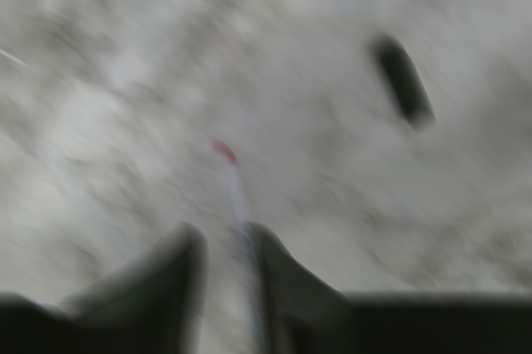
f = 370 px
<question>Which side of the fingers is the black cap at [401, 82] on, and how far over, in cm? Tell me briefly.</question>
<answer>Roughly 8.4 cm right.</answer>
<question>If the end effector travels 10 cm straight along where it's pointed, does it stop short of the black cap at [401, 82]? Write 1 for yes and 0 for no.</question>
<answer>0</answer>
